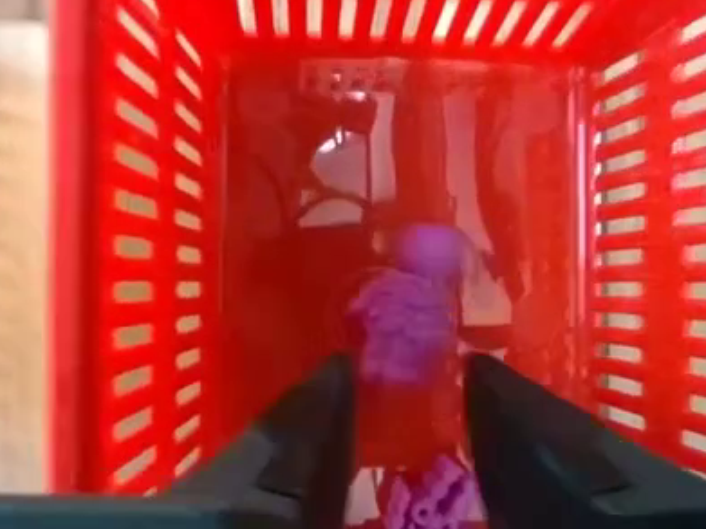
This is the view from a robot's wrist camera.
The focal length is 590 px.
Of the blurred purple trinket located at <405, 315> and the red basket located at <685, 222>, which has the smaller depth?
The red basket.
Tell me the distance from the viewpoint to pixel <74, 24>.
8.1 centimeters.
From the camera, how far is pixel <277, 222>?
13.4 centimeters.
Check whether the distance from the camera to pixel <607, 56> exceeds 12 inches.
Nope.
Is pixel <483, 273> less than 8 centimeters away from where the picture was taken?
Nope.
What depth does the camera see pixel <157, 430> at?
10.0 centimeters.
